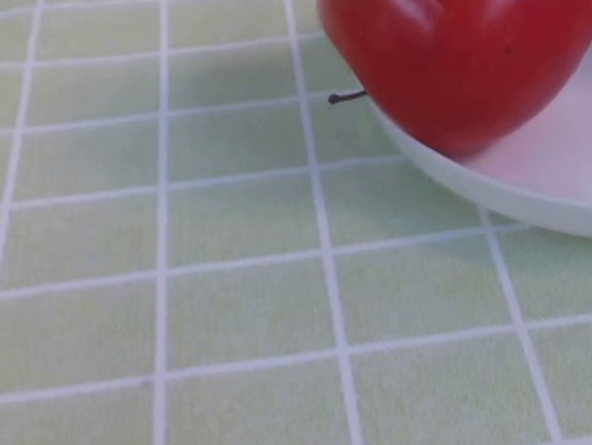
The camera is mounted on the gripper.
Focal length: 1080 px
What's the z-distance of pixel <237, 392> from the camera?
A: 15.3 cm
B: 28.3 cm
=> B
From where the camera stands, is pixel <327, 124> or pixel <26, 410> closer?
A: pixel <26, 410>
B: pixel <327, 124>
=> A
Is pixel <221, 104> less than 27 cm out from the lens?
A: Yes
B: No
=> B
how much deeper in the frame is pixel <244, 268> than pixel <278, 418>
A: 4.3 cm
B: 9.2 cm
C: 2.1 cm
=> A
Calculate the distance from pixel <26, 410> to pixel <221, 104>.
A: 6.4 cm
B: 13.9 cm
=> B
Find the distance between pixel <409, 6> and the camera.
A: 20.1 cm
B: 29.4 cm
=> B
